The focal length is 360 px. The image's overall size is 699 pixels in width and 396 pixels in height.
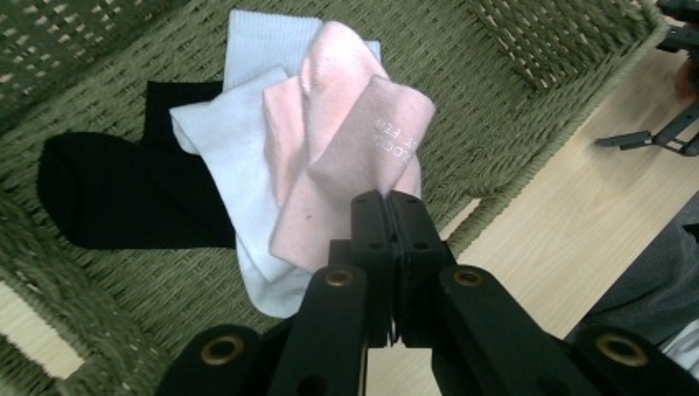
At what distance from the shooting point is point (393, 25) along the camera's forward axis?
0.299 meters

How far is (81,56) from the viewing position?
0.249m

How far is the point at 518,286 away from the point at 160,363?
0.294m

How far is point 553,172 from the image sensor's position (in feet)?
1.093

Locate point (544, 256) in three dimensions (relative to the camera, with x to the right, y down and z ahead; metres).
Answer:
(0.181, 0.054, 0.330)

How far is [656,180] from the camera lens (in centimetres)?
35.8

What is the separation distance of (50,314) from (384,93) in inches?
8.12

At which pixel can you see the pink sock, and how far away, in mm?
(347, 157), 140 mm

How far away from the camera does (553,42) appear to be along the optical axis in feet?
0.898

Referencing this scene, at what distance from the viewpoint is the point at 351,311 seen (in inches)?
2.45

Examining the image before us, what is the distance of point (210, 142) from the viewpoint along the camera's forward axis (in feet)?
0.805

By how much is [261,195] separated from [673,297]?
1.645 ft

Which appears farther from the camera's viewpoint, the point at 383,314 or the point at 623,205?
the point at 623,205

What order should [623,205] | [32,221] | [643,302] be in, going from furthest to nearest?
[643,302] > [623,205] > [32,221]

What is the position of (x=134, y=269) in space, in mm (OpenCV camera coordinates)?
(-154, 51, 254)

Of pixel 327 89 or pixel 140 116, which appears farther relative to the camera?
pixel 140 116

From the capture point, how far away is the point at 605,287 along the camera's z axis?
1.122 feet

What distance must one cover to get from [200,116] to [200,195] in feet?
0.177
